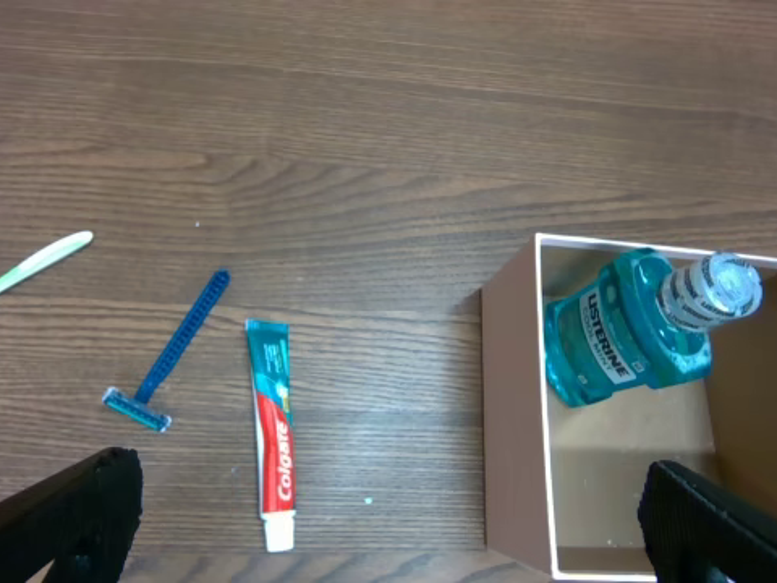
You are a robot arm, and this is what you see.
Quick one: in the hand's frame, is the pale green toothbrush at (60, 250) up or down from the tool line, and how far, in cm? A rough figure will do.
Down by 6 centimetres.
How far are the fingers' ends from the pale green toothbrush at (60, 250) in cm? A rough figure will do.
36 centimetres.
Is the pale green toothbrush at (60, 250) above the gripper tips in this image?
Yes.
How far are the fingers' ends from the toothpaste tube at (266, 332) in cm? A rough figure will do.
27 centimetres.
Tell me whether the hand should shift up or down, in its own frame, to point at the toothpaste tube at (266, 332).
Down.
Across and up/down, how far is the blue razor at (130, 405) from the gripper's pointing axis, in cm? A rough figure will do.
Left by 17 centimetres / down by 14 centimetres.
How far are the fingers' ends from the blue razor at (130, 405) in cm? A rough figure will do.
29 centimetres.
